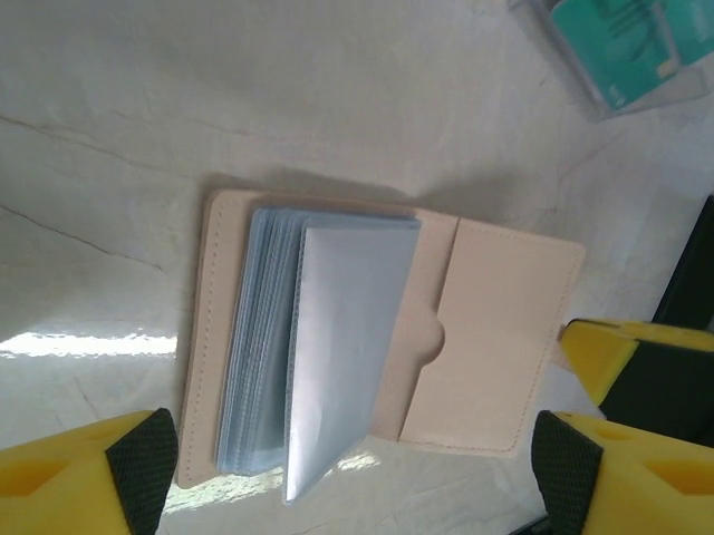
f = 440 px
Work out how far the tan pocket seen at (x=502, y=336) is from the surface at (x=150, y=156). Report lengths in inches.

5.9 inches

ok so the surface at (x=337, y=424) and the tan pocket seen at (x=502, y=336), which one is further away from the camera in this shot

the tan pocket seen at (x=502, y=336)

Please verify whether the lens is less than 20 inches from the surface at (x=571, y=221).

yep

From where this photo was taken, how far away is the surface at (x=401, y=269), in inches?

6.5 inches

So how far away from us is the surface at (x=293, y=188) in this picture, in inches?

5.5 inches

